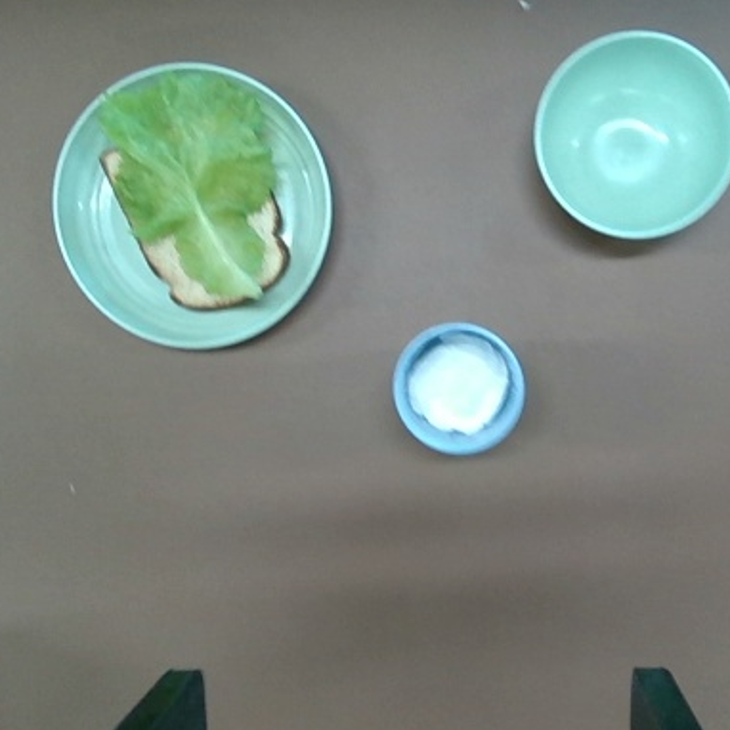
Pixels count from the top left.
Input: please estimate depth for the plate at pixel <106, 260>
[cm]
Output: about 53.7 centimetres
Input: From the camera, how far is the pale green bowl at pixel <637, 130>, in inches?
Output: about 20.8 inches
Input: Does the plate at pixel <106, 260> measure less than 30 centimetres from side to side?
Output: yes
